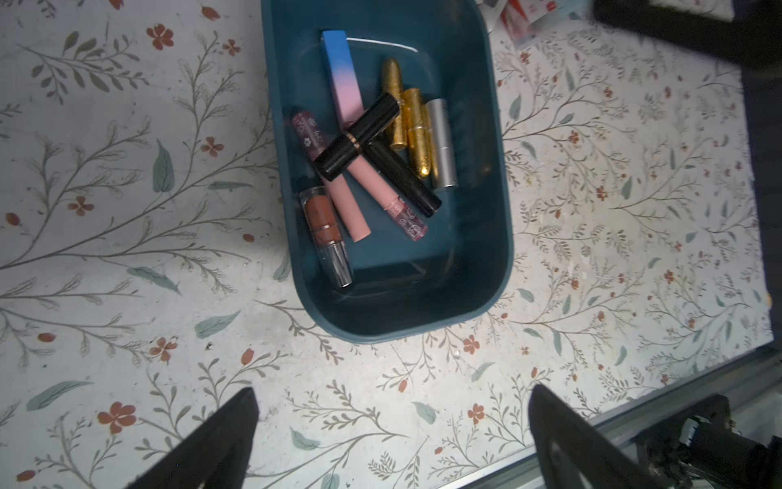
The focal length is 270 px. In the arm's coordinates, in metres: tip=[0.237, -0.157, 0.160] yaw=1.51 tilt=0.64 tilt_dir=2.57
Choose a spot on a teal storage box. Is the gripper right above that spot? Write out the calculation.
Teal storage box: at (430, 282)
Going straight down, the gripper lands at: (347, 343)
Offset right in the image ~ 0.089 m
Offset up in the image ~ 0.029 m
Image right, in the arm's axes = (cos(yaw), sin(yaw)) = (cos(1.51), sin(1.51)) = (0.061, 0.998)
Image up, in the arm's axes = (-sin(yaw), cos(yaw)) = (-0.998, 0.061)
Move = offset right * image right + offset up * image up = 0.089 * (0.061, 0.998) + 0.029 * (-0.998, 0.061) = (-0.024, 0.091) m
Goal = tip + move = (0.237, -0.157) + (-0.024, 0.091) = (0.213, -0.066) m
Length of the move = sqrt((-0.024)**2 + 0.091**2) = 0.094 m
Lined up (within 0.02 m)? 0.094 >= 0.02, so no
